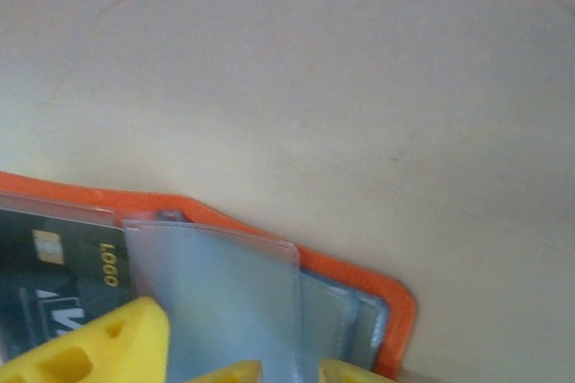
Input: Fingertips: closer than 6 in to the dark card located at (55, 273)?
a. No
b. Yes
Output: b
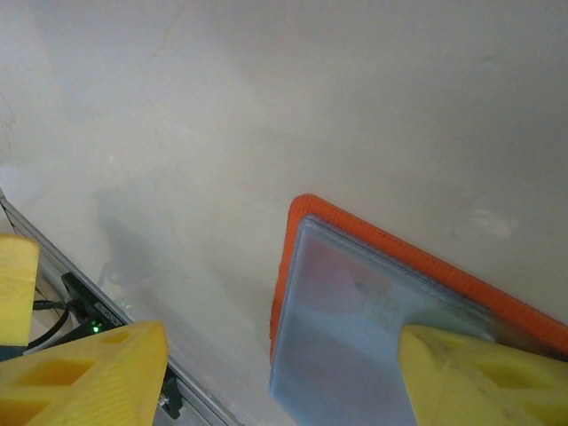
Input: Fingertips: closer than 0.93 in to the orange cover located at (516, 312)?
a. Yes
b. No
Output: b
